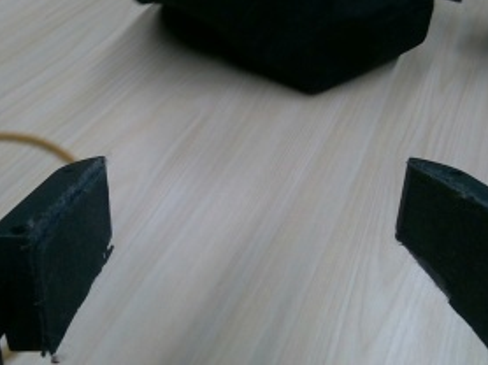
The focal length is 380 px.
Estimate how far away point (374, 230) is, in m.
0.240
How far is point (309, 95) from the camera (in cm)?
31.5
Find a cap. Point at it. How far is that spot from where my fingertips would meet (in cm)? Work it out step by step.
Where the fingertips would meet: pixel (253, 179), depth ≈ 11.4 cm
Cap: pixel (295, 4), depth ≈ 28.2 cm
Forward = object depth - fingertip depth = 28.2 - 11.4 = 16.8 cm
Right of the fingertips ≈ 4.6 cm
Down from the fingertips ≈ -11.9 cm
Straight-line distance = sqrt(forward^2 + right^2 + down^2) = sqrt(16.8^2 + 4.6^2 + (-11.9)^2) = 21.1 cm
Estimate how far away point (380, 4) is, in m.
0.279
